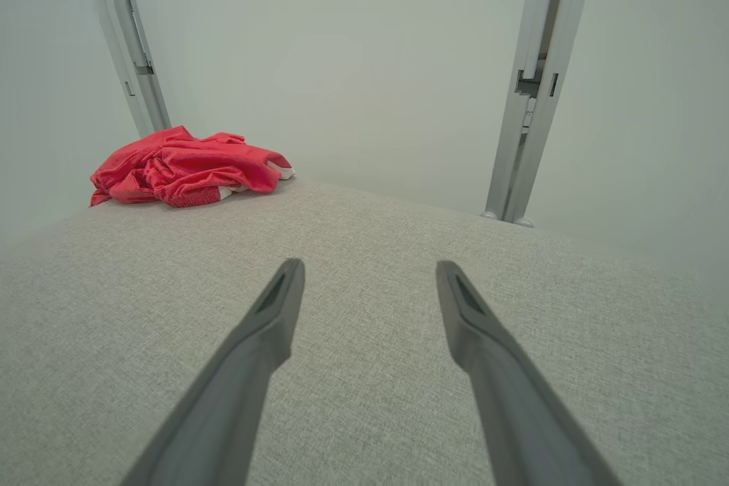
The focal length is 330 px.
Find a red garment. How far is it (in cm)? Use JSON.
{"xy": [173, 167], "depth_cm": 41.9}
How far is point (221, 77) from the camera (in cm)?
84.7
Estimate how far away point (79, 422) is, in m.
0.201
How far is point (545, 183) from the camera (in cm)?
61.1
